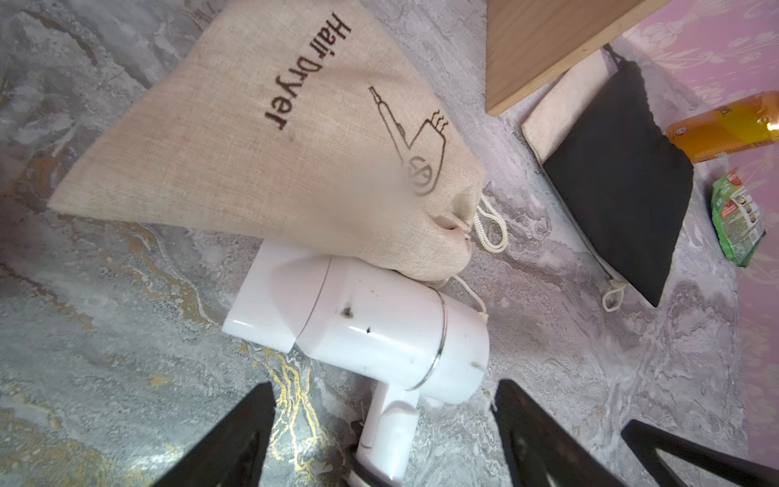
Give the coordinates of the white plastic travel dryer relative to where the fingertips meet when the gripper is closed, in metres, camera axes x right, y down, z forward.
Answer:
(-0.011, -0.009, 0.054)
